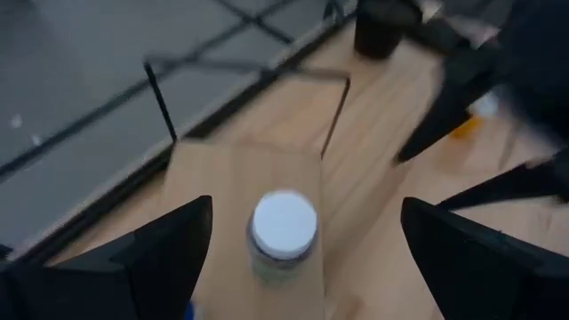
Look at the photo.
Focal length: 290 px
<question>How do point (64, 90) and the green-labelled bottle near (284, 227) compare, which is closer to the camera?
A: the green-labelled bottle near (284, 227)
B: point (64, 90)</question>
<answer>A: the green-labelled bottle near (284, 227)</answer>
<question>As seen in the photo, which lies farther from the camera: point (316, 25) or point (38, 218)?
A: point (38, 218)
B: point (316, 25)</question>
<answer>B: point (316, 25)</answer>
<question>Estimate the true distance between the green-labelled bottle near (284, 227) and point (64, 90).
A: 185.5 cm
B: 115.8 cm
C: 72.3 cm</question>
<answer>A: 185.5 cm</answer>
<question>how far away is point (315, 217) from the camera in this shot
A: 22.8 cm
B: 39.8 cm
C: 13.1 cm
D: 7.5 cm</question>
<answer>A: 22.8 cm</answer>
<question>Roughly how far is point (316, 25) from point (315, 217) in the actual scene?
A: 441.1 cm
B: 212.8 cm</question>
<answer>B: 212.8 cm</answer>
